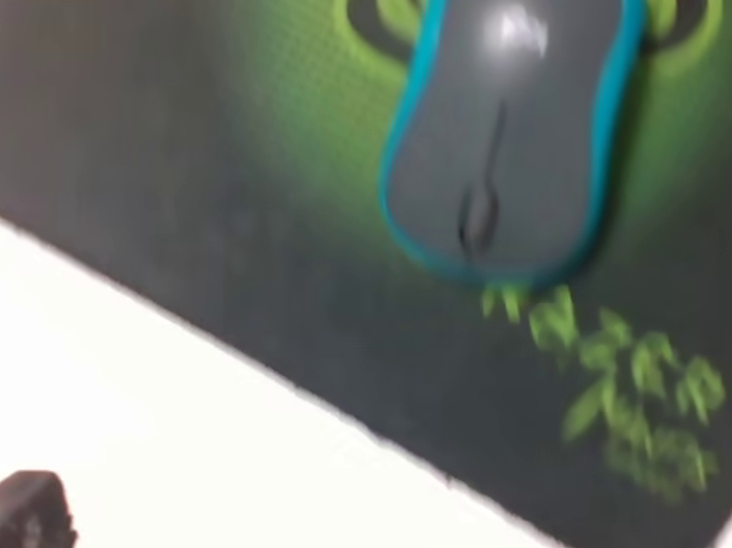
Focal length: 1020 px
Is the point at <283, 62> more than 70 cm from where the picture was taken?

no

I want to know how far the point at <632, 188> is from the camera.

approximately 27.8 cm

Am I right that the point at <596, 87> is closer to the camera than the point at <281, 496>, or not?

yes

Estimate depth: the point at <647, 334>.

approximately 28.1 cm

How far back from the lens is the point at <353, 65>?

approximately 28.8 cm

